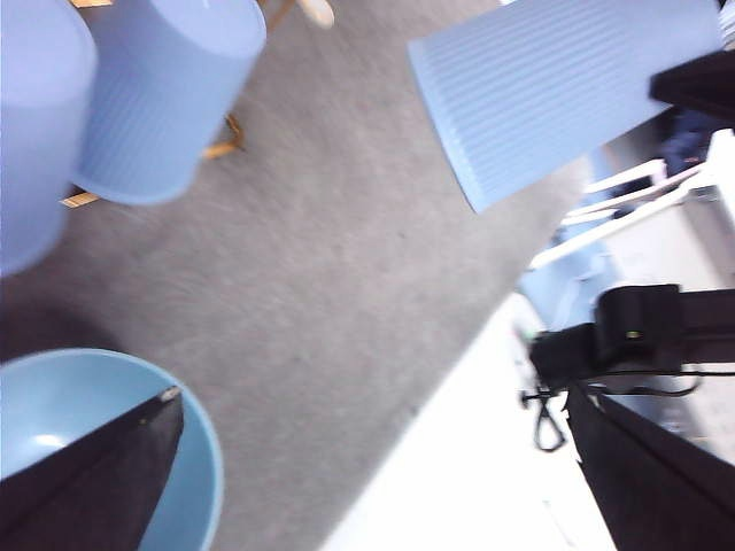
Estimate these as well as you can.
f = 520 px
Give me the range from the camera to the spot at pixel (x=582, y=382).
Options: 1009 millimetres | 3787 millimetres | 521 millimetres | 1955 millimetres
521 millimetres
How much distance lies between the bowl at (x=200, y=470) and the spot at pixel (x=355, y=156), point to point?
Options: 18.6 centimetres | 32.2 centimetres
32.2 centimetres
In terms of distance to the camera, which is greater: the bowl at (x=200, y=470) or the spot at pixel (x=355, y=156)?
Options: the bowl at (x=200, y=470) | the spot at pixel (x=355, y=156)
the spot at pixel (x=355, y=156)
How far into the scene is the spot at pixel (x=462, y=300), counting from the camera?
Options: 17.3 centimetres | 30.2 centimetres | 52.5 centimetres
52.5 centimetres
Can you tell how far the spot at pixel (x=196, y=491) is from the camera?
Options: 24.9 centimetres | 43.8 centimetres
24.9 centimetres
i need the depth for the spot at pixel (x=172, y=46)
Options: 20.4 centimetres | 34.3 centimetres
20.4 centimetres
